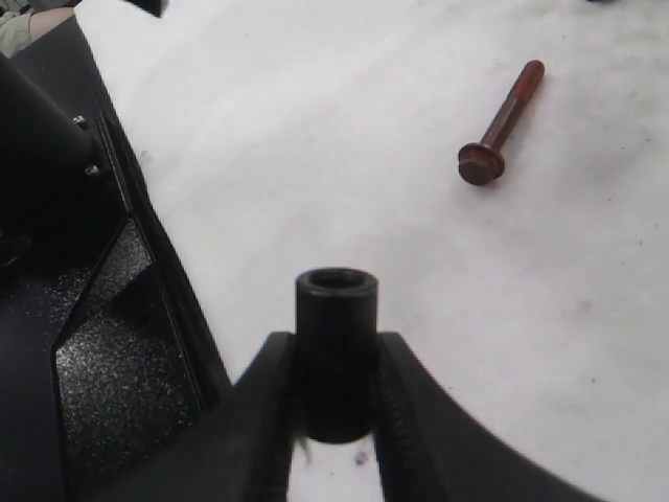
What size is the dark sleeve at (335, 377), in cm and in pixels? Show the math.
True size ≈ 3.6 cm
Endpoints: (335, 443), (337, 268)
Size in the image = sqrt((337 - 335)^2 + (443 - 268)^2) = 175 px
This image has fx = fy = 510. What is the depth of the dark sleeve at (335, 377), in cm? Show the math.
Distance from the camera = focal length * true size / size in the image = 510 * 3.6 / 175 = 10.5 cm
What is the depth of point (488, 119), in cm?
24.6
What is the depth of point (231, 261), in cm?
25.7
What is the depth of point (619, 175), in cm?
20.3
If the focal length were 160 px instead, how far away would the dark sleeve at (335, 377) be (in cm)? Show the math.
Distance from the camera = focal length * true size / size in the image = 160 * 3.6 / 175 = 3.3 cm
